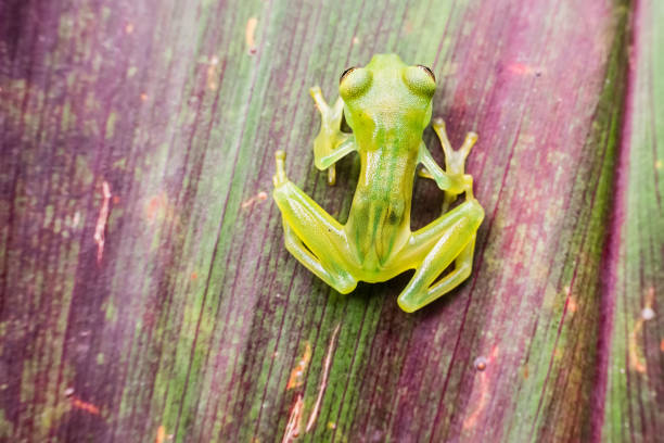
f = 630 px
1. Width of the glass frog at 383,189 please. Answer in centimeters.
2.0
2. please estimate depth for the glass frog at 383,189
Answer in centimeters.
6.4
